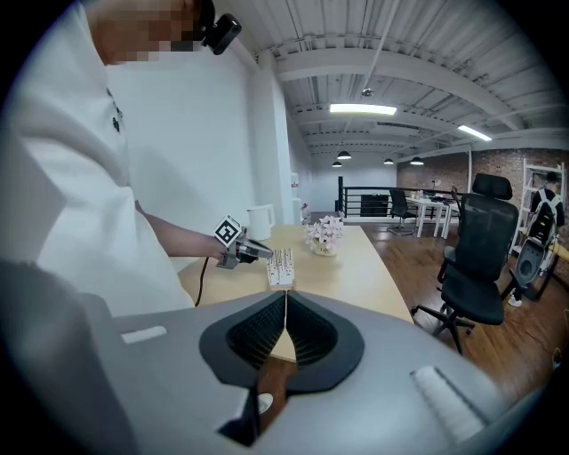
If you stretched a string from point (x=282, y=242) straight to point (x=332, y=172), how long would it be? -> 464 cm
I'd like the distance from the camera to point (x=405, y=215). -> 204 cm
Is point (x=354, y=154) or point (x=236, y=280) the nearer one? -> point (x=236, y=280)
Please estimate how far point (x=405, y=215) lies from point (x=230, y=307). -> 301 cm
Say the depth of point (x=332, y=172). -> 466 cm
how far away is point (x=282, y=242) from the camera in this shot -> 88 cm
